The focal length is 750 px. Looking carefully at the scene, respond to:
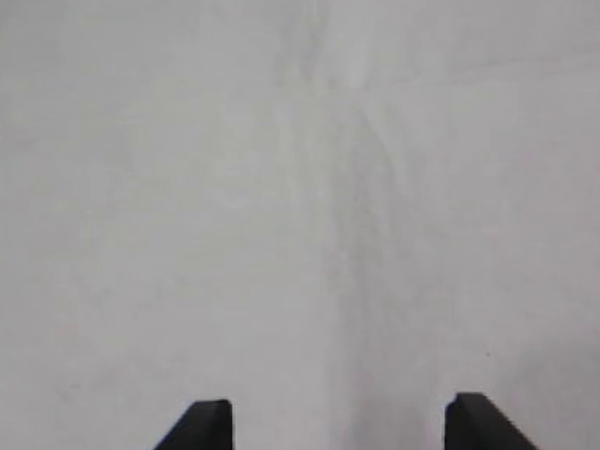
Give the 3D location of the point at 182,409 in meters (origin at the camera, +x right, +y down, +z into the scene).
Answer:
(-0.032, 0.051, 0.207)

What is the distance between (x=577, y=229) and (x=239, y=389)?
0.112m

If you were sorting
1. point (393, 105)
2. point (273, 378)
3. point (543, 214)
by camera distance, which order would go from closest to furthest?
point (273, 378)
point (543, 214)
point (393, 105)

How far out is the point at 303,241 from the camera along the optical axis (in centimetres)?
23.8

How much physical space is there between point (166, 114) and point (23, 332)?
9.6 cm

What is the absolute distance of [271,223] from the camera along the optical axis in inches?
9.62

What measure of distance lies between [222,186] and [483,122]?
0.304 feet

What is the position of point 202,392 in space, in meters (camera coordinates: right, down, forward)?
(-0.027, 0.047, 0.210)

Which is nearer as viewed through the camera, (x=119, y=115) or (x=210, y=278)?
(x=210, y=278)

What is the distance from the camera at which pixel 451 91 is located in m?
0.270

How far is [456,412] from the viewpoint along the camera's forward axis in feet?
0.372

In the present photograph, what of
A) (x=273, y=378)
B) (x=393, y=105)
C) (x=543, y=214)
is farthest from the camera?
(x=393, y=105)

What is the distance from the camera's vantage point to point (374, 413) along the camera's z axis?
199mm

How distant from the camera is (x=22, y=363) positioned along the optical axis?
0.736 feet

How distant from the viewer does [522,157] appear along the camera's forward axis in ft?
0.808

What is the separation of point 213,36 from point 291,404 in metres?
0.166

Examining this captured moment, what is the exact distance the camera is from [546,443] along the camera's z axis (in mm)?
186

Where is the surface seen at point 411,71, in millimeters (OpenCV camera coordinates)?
(41, -57, 279)

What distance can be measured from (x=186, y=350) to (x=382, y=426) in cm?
6.1

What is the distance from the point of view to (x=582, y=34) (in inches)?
10.96

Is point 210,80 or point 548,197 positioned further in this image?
point 210,80

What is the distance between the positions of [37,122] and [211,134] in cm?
6.9

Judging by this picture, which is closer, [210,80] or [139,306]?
[139,306]
